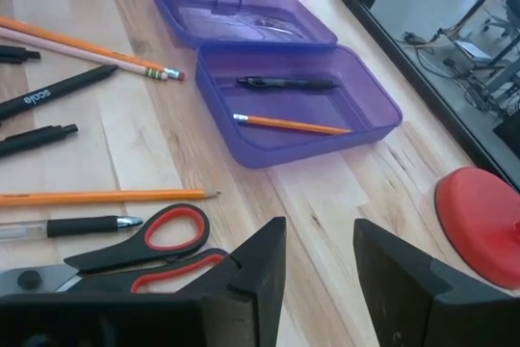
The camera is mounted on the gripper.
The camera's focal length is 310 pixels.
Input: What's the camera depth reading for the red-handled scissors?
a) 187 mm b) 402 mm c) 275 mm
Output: a
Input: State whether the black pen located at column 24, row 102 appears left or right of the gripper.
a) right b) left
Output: b
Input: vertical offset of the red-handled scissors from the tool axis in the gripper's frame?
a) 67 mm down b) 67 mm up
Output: a
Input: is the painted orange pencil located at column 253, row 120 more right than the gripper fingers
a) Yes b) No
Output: b
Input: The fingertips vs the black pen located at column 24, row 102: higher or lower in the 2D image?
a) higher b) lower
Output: b
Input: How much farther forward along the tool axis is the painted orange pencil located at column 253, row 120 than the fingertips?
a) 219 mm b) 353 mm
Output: a
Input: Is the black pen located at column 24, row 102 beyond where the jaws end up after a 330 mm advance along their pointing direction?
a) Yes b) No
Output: b
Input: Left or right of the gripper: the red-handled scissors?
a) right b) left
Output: b
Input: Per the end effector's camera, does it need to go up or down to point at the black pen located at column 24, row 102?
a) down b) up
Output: b
